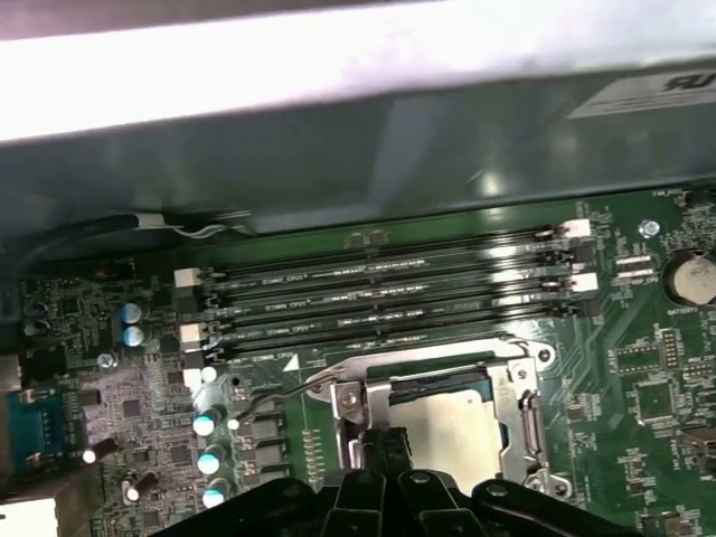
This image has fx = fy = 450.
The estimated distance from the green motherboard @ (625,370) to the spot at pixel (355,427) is 11.6 cm.
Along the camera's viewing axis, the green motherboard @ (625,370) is 18.4 cm out.
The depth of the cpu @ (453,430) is 17.4 cm.
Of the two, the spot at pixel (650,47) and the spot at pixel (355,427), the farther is the spot at pixel (355,427).
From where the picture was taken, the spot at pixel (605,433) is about 18.3 cm away.
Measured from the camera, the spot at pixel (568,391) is 18.3 cm away.
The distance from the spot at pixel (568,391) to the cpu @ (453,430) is 5.2 cm.
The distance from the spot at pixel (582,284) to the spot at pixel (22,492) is 21.4 cm.
